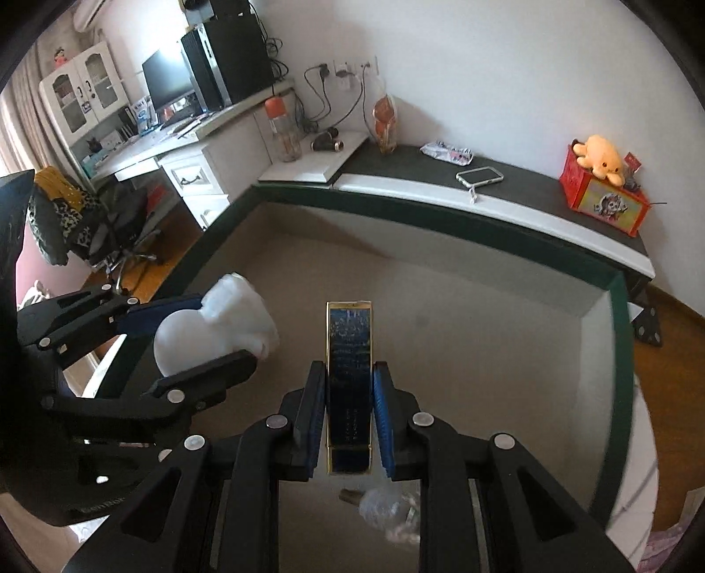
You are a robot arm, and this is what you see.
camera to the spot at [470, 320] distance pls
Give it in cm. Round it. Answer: 16 cm
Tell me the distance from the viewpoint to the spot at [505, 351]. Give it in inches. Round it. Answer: 6 in
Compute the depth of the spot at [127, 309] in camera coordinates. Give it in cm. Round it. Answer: 11 cm
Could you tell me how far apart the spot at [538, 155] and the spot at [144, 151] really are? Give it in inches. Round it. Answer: 58 in
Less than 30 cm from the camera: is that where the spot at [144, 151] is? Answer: No
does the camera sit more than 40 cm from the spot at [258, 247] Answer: No
